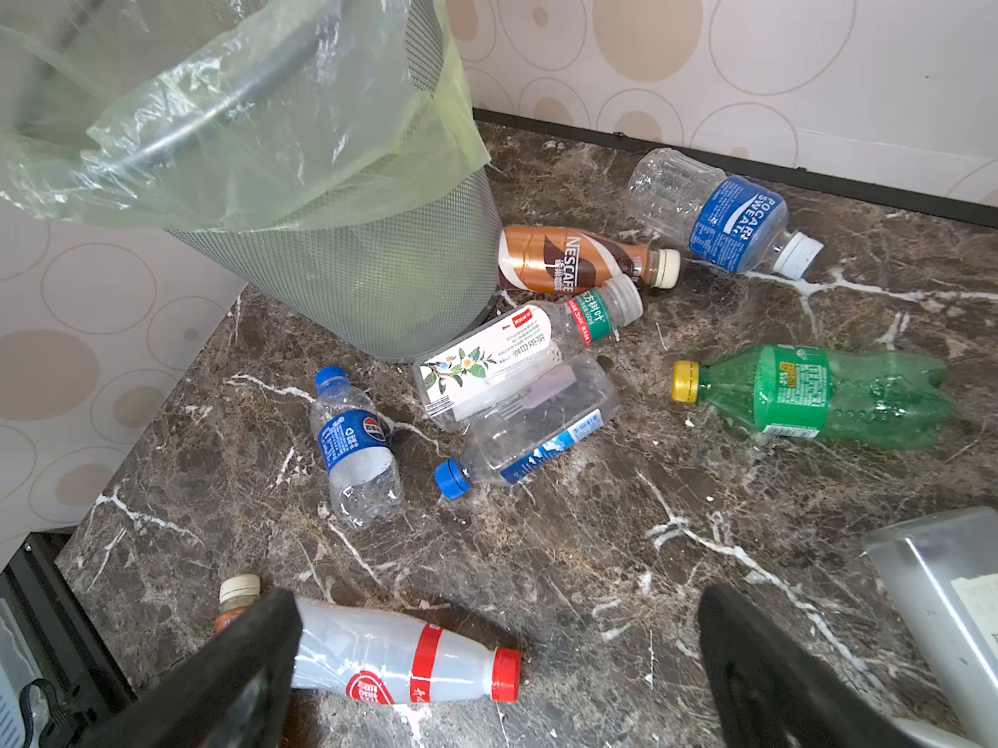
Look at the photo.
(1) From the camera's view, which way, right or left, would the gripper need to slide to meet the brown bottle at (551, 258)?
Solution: right
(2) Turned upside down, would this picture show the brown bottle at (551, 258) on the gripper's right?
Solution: no
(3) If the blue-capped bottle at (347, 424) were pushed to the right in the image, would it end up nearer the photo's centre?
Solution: yes
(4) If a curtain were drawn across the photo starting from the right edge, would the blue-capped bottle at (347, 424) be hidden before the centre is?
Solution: no
